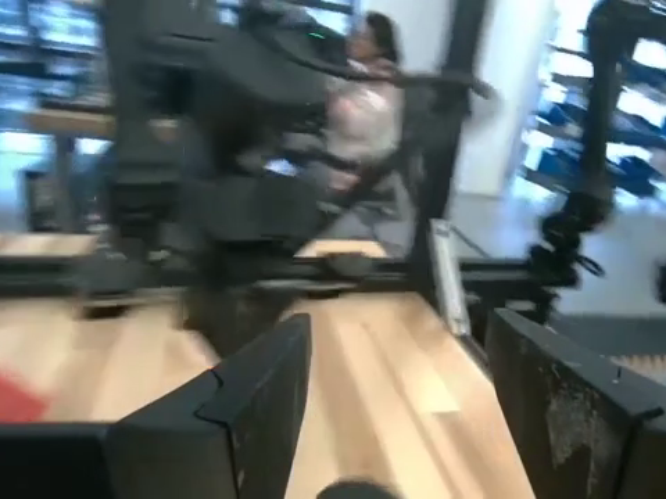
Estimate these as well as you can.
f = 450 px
The z-distance from the camera to point <31, 118> is 162 cm.
Point <441, 331> is farther from the camera than point <156, 383> by 13 cm.
Between point <70, 264> and point <307, 50>, the object deeper in the scene is point <70, 264>.
